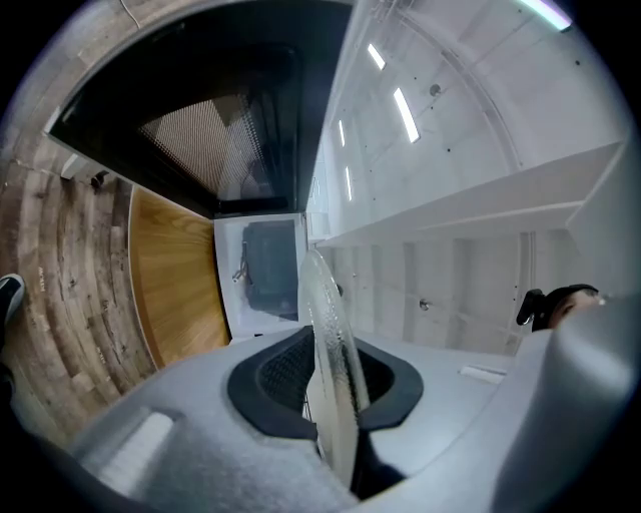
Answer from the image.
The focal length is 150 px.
Operator: Which of these two is further from the camera: the spot at pixel (420, 310), the spot at pixel (226, 219)? Format: JSON
Robot: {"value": "spot at pixel (420, 310)"}
Operator: Say which is nearer to the lens: the spot at pixel (256, 285) or the spot at pixel (195, 258). Format: JSON
Robot: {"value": "spot at pixel (195, 258)"}
Operator: closer to camera: the spot at pixel (297, 187) or the spot at pixel (289, 143)? Format: JSON
Robot: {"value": "spot at pixel (289, 143)"}
Operator: What's the depth of the spot at pixel (308, 171) in this frame, in cm? A rough figure will do. Format: JSON
Robot: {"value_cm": 18}
Operator: The spot at pixel (420, 310) is how far from the spot at pixel (297, 187), in cm? A rough figure will do. Format: JSON
Robot: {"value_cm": 283}
